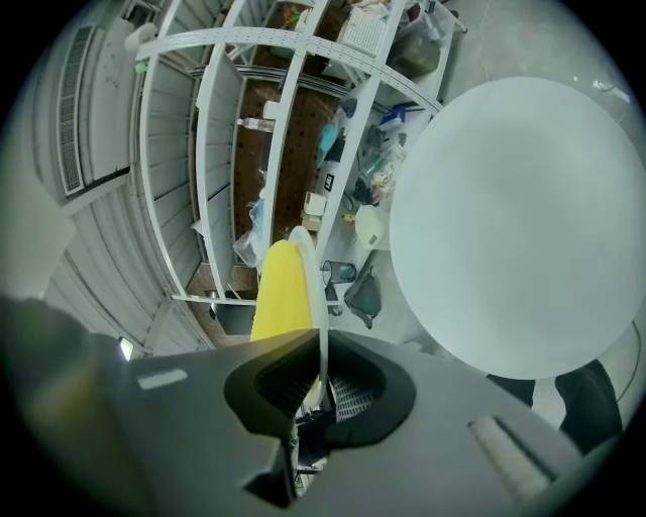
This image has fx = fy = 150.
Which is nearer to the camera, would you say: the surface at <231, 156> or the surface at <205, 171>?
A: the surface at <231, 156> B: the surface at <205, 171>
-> B
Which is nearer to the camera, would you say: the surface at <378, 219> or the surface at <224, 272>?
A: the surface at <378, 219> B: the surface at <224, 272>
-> A
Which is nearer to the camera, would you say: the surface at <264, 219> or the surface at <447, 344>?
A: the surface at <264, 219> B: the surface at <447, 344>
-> B
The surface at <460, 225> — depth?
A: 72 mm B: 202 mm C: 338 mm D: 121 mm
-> B
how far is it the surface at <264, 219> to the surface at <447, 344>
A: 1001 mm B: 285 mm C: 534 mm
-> A
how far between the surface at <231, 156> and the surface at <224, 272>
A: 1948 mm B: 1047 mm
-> B
